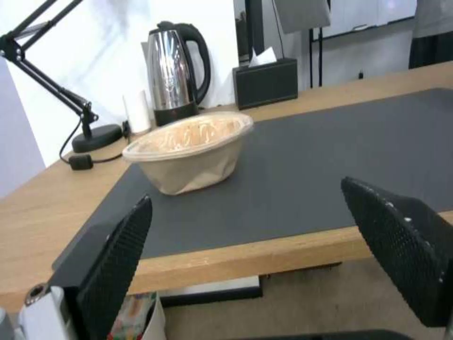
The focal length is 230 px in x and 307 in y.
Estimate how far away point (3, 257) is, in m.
0.335
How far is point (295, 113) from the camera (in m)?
0.599
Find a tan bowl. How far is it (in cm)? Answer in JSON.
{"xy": [188, 155], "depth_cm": 30.2}
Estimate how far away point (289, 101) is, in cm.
71.3
